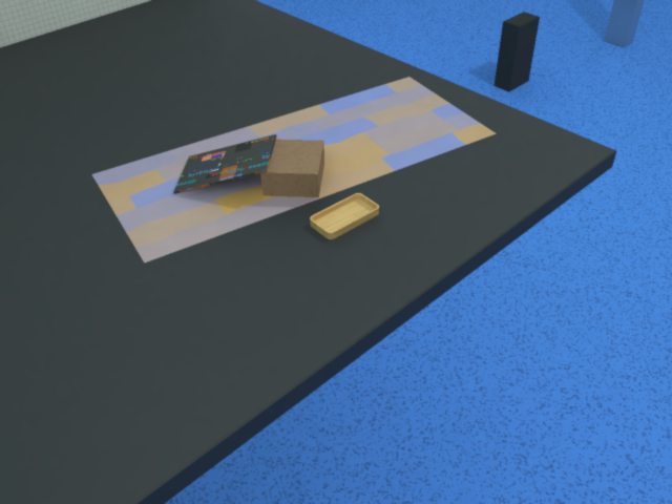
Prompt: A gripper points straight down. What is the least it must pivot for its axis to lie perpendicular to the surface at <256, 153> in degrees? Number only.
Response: 17

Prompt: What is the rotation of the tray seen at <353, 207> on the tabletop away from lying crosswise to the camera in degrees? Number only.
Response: 40

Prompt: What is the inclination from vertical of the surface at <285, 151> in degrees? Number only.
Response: 90

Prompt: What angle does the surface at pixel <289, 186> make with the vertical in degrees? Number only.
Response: 0

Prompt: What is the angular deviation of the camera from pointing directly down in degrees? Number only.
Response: 49

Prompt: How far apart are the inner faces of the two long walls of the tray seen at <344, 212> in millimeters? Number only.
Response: 38

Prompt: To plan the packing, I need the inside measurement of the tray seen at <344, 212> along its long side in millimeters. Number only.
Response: 78

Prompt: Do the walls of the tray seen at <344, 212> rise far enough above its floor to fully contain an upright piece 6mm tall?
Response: Yes.

